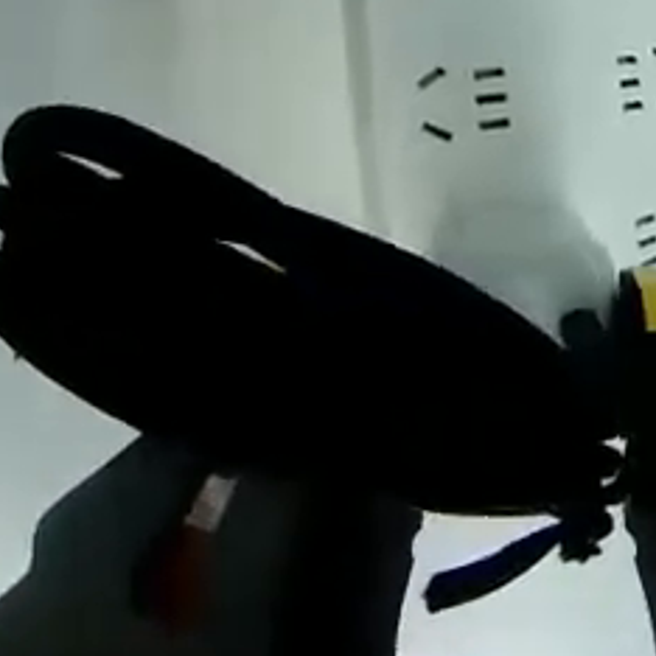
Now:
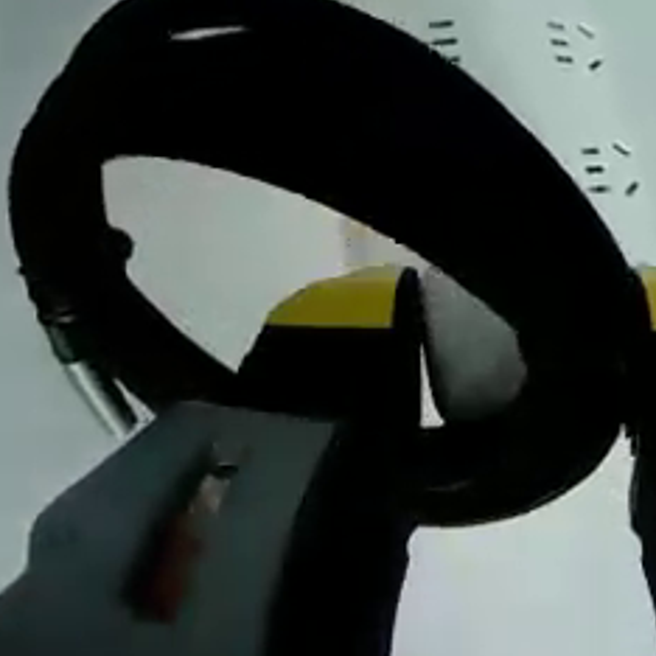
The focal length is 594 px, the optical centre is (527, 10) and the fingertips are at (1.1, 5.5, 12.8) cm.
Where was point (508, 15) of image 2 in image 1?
out of view
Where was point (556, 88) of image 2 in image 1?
out of view
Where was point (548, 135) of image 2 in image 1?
[581, 45]
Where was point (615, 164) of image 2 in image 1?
[652, 73]
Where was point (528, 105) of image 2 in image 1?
[563, 8]
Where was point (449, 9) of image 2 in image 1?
out of view
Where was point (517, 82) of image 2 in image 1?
out of view
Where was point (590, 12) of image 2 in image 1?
out of view
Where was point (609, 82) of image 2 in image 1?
out of view
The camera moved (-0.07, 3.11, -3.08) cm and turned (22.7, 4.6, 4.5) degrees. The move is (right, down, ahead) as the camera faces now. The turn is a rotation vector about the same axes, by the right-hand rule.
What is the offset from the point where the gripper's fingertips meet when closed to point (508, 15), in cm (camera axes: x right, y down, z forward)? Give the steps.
Match in image 1: out of view, so can't triangulate
Estimated depth ≈ 19.3 cm
Right of the camera = (x - centre x) * depth / focal length = (508 - 527) * 19.3 / 594 = -0.6 cm
Down from the camera = (y - centre y) * depth / focal length = (15 - 10) * 19.3 / 594 = 0.2 cm
From the fingertips = (right, down, depth) - fingertips = (-0.6, 0.2, 19.3) - (1.1, 5.5, 12.8) = (-1.7, -5.3, 6.5) cm
Between the fingers? no
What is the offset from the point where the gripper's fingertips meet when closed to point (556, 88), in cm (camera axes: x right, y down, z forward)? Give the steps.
Match in image 1: out of view, so can't triangulate
Estimated depth ≈ 18.5 cm
Right of the camera = (x - centre x) * depth / focal length = (556 - 527) * 18.5 / 594 = 0.9 cm
Down from the camera = (y - centre y) * depth / focal length = (88 - 10) * 18.5 / 594 = 2.4 cm
From the fingertips = (right, down, depth) - fingertips = (0.9, 2.4, 18.5) - (1.1, 5.5, 12.8) = (-0.2, -3.1, 5.7) cm
Between the fingers? no
